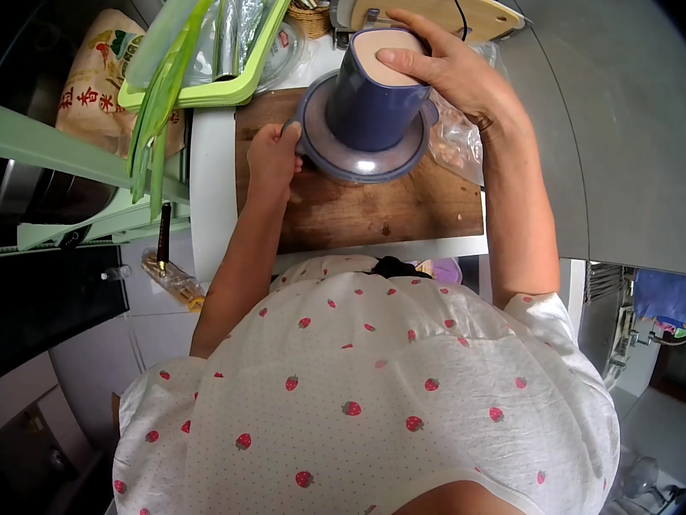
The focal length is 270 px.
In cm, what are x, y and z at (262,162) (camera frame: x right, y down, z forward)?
(-9.1, -10.7, 27.6)

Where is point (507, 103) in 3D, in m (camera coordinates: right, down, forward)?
(0.118, -0.114, 0.141)

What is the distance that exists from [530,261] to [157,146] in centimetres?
43.0

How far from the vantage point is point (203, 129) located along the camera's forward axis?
0.41 meters

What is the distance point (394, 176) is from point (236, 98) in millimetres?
228

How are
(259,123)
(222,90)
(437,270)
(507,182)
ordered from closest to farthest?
(507,182) < (222,90) < (259,123) < (437,270)

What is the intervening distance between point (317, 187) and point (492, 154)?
0.962ft

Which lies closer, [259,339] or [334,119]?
[259,339]

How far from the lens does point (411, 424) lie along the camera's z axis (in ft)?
0.38

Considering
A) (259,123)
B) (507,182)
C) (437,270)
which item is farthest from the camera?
(437,270)

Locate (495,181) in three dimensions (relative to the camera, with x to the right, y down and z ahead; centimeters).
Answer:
(13.1, -6.7, 19.5)

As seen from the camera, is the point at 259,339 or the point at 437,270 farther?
the point at 437,270

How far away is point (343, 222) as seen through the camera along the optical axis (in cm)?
43.3

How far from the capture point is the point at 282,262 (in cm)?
55.8

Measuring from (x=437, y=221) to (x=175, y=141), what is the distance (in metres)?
0.52

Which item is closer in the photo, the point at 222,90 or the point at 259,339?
the point at 259,339

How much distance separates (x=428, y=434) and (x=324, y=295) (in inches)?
6.23

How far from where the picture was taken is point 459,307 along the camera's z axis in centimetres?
21.8

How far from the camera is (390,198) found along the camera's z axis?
440 mm

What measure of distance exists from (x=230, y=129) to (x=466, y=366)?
479 mm

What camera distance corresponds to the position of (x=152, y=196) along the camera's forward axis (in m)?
0.27

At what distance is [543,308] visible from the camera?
0.19 meters

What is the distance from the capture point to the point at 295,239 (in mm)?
412
